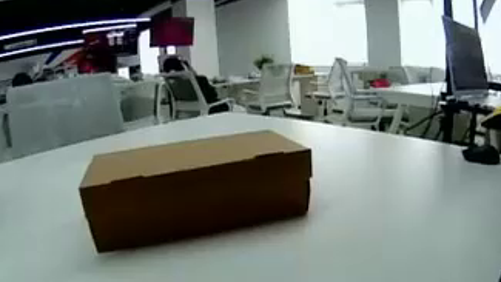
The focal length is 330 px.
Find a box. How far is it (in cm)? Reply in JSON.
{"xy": [204, 187], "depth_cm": 40.7}
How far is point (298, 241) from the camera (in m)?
0.390
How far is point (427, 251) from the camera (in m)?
0.325
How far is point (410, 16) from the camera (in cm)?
396.2
